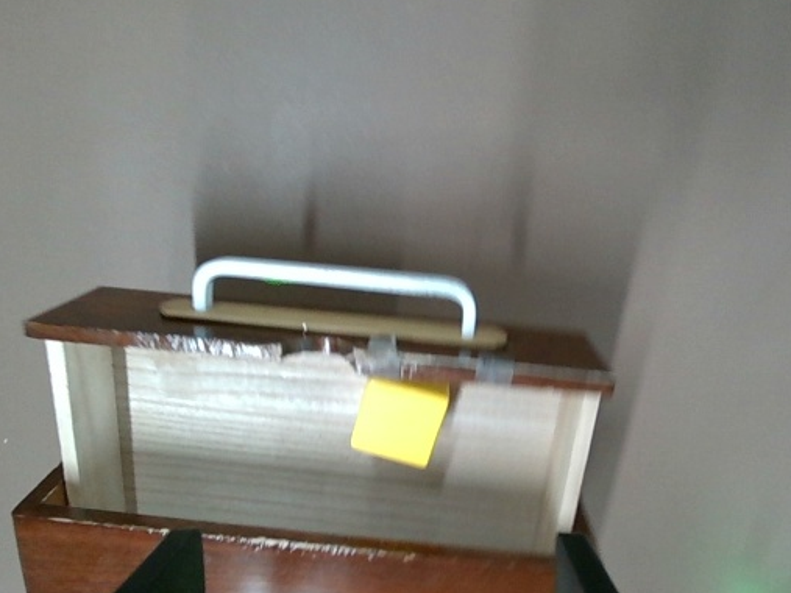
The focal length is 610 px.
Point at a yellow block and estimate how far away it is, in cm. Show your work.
Location: (401, 415)
Opposite edges: (361, 406), (439, 428)
Size in the image = √((439 − 361)² + (428 − 406)²) = 81 px
True size ≈ 4.7 cm
Depth = focal length × true size / size in the image = 610 × 4.7 / 81 = 35.4 cm
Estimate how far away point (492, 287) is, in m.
0.501
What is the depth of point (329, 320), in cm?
35.9
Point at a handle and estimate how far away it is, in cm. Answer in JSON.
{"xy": [319, 275], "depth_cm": 34.7}
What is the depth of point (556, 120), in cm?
45.1
